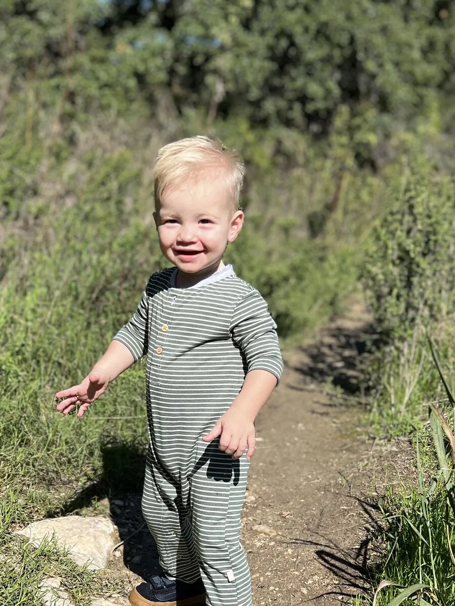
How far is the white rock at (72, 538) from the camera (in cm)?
258.0
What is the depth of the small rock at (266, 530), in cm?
289.3
